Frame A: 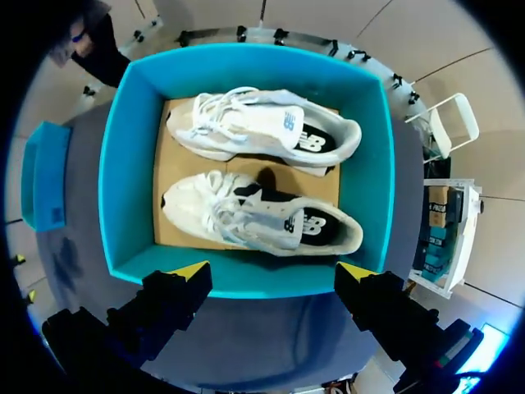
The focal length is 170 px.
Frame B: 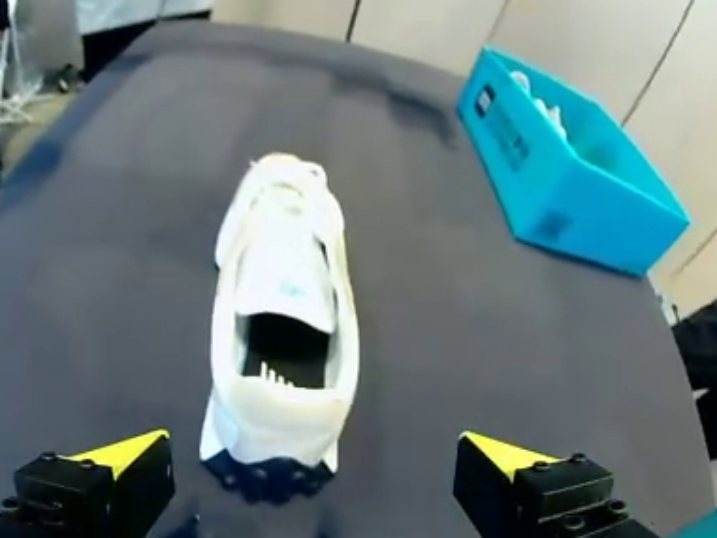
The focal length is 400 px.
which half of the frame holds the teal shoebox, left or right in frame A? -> left
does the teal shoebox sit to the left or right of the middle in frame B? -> right
